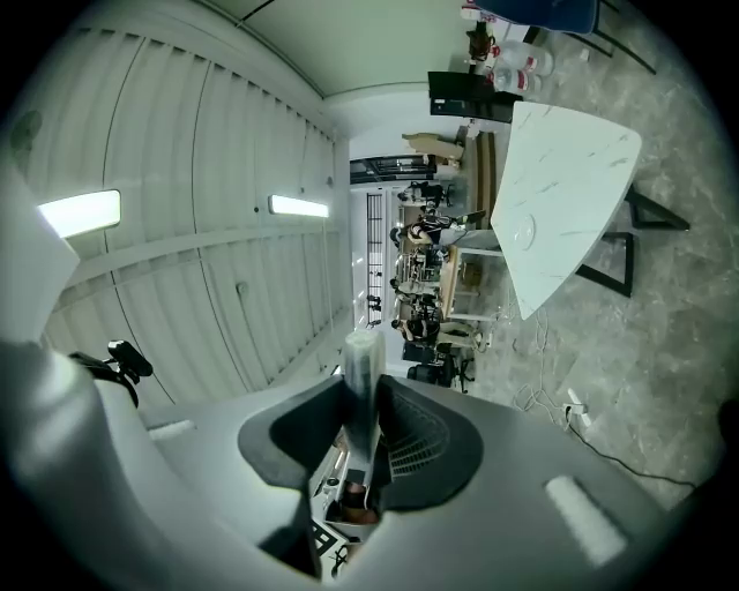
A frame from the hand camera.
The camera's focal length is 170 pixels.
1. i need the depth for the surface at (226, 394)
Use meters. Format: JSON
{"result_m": 1.47}
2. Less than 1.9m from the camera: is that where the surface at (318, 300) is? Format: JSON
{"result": false}
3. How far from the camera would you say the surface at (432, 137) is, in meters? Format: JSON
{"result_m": 2.81}
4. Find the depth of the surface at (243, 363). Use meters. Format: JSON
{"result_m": 1.72}
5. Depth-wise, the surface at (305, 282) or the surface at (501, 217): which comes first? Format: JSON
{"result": "surface at (501, 217)"}
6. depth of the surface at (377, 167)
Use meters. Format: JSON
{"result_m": 5.90}
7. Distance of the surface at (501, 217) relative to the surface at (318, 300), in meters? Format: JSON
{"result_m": 3.11}
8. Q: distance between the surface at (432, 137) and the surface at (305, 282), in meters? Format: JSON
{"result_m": 3.90}
